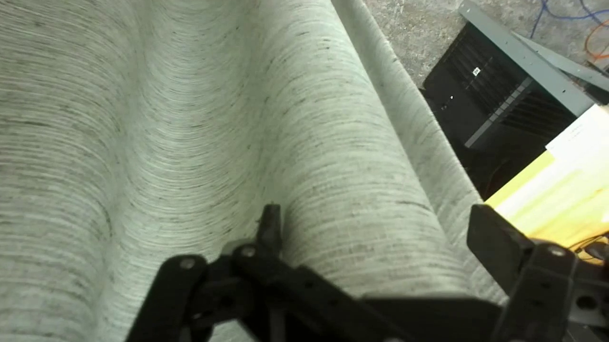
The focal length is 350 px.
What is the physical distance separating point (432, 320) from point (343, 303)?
2.3 cm

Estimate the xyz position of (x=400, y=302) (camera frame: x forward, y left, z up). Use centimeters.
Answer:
(9.4, -2.5, -3.5)

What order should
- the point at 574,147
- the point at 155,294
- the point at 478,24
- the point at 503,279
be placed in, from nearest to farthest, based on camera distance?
the point at 155,294 < the point at 503,279 < the point at 574,147 < the point at 478,24

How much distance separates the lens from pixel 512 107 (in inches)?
47.91

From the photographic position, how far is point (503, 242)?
0.131m

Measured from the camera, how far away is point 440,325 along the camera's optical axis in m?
0.086

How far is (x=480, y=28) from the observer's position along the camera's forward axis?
1300 mm

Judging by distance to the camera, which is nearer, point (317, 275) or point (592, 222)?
point (317, 275)

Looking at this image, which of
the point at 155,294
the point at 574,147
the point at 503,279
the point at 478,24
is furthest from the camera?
the point at 478,24

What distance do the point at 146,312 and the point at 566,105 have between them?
1176 millimetres

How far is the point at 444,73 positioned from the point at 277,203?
5.146ft

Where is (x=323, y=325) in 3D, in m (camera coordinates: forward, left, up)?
(0.079, -0.004, -0.035)

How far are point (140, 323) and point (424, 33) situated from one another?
63.45 inches

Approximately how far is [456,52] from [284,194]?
5.132 ft

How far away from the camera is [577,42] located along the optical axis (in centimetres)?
162.5

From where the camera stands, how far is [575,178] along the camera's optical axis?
1.045 metres

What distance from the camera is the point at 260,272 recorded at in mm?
104

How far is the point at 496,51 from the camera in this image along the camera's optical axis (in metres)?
1.291

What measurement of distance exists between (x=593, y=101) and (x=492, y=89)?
1.377ft

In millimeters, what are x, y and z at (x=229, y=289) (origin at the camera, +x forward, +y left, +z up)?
(112, 25, -37)

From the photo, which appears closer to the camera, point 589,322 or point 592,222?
point 589,322

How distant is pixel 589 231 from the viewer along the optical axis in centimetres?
131.6

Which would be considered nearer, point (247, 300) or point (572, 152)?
point (247, 300)
